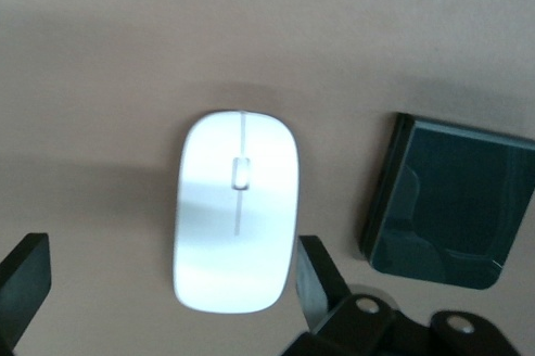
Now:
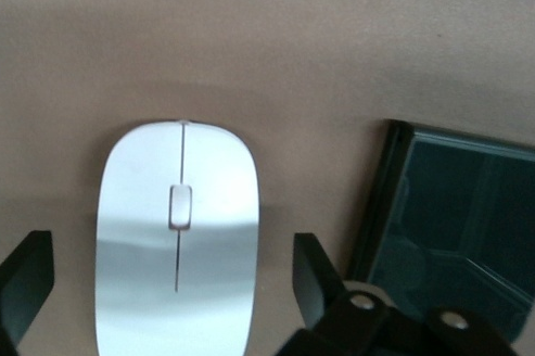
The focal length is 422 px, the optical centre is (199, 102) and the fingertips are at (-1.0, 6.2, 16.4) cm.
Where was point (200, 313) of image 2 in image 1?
[252, 256]
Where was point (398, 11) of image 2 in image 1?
[404, 30]
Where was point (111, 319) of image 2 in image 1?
[187, 261]
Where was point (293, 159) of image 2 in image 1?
[323, 141]
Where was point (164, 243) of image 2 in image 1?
[228, 202]
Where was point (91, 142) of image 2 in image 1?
[173, 127]
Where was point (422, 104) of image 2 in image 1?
[422, 101]
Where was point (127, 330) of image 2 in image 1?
[198, 269]
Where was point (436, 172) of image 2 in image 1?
[432, 152]
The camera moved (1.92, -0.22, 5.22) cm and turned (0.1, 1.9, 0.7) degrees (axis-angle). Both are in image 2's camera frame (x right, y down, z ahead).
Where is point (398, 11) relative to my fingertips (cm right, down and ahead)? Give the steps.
Match in image 1: (404, 30)
Lens distortion: small
Without the rotation = (404, 30) rotated by (-0.1, -1.9, -0.7) degrees = (386, 29)
Shift in y = 29 - 11 = 18 px
Pixels from centre = 29 - 102 = -73 px
Depth = (focal length * move down - pixels from centre * move ahead) / shift = (422 * (-0.22) - (-73) * 5.22) / 18 = (-92.84 - (-381.06)) / 18 = 288.22 / 18 = 16.0 cm
Right of the camera = (x - centre x) * depth / focal length = (398 - 199) * 16.0 / 422 = 7.5 cm
Down from the camera = (y - centre y) * depth / focal length = (11 - 102) * 16.0 / 422 = -3.5 cm
From the fingertips = (right, down, depth) - fingertips = (7.5, -3.5, 16.0) - (-1.0, 6.2, 16.4) = (8.5, -9.7, -0.4) cm
Would closing now pinch that exact spot? no
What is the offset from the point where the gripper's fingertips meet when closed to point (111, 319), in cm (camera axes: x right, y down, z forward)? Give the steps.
Match in image 1: (187, 261)
Lens distortion: small
Without the rotation = (187, 261) rotated by (-0.1, -1.9, -0.7) degrees = (175, 262)
Shift in x = 175 - 111 = 64 px
Pixels from centre = 175 - 199 = -24 px
Depth = (focal length * move right - pixels from centre * move ahead) / shift = (422 * 1.92 - (-24) * 5.22) / 64 = (810.24 - (-125.28)) / 64 = 935.52 / 64 = 14.6 cm
Right of the camera = (x - centre x) * depth / focal length = (111 - 199) * 14.6 / 422 = -3.0 cm
Down from the camera = (y - centre y) * depth / focal length = (319 - 102) * 14.6 / 422 = 7.5 cm
From the fingertips = (right, down, depth) - fingertips = (-3.0, 7.5, 14.6) - (-1.0, 6.2, 16.4) = (-2.0, 1.3, -1.8) cm
Would closing now pinch that exact spot? maybe
